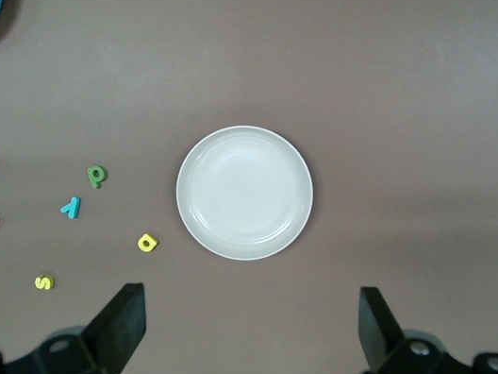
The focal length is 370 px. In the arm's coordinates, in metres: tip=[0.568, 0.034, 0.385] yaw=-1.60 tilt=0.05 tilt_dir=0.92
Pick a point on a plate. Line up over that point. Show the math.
Plate: at (244, 185)
Spot straight below the gripper: (280, 178)
Offset right in the picture: about -0.054 m
Offset up in the picture: about -0.010 m
Picture right, in the arm's axes = (cos(yaw), sin(yaw)) = (cos(-1.60), sin(-1.60)) = (-0.029, -1.000)
Picture up, in the arm's axes = (-sin(yaw), cos(yaw)) = (1.000, -0.029)
Move = offset right * picture right + offset up * picture up = -0.054 * (-0.029, -1.000) + (-0.010) * (1.000, -0.029) = (-0.008, 0.054) m
Goal = tip + move = (0.568, 0.034) + (-0.008, 0.054) = (0.560, 0.088) m
Distance to move = sqrt((-0.008)^2 + 0.054^2) = 0.055 m
Lined up before moving (within 0.02 m)? 0.055 >= 0.02, so no
